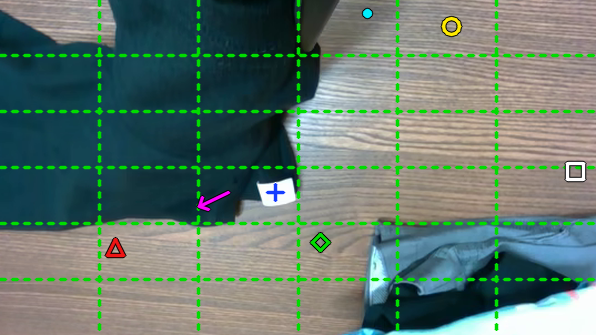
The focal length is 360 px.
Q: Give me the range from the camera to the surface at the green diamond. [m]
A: roughly 0.406 m
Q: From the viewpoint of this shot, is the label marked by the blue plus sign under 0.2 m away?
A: no
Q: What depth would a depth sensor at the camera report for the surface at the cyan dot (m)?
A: roughly 0.325 m
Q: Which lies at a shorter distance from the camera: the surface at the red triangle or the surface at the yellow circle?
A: the surface at the yellow circle
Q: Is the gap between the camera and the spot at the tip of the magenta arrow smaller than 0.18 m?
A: no
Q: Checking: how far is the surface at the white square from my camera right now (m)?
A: roughly 0.361 m
